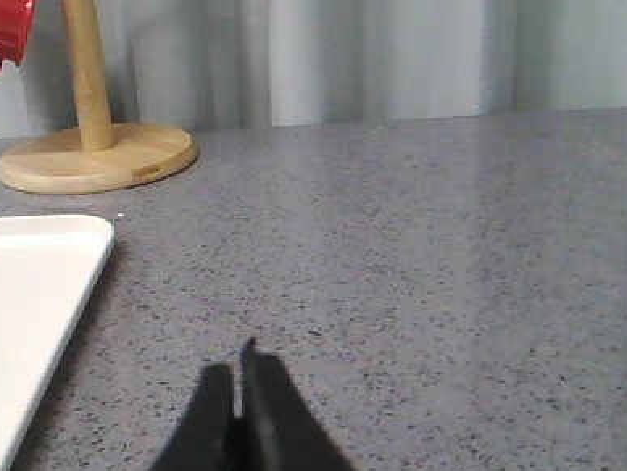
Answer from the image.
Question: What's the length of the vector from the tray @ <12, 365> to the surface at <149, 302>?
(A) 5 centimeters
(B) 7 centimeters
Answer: B

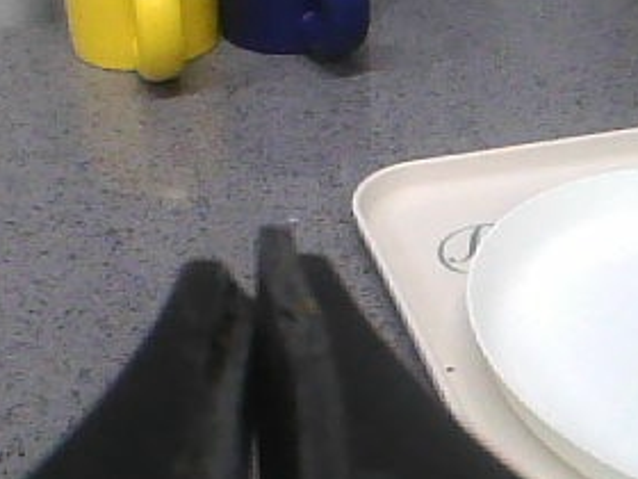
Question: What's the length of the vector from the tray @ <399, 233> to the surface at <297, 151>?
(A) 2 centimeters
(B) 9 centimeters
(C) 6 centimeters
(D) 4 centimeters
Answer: B

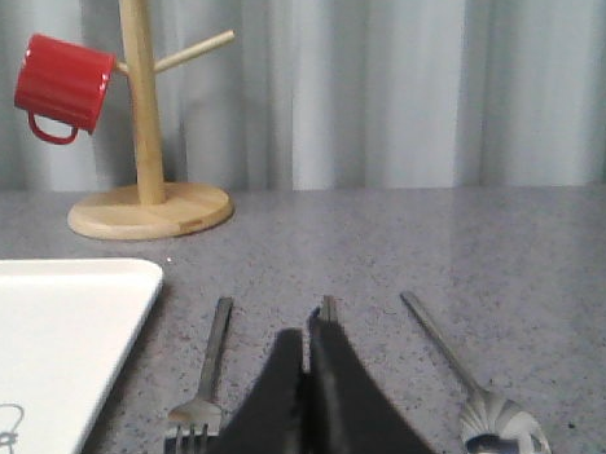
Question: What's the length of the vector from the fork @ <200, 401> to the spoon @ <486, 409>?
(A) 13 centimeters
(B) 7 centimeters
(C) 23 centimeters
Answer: A

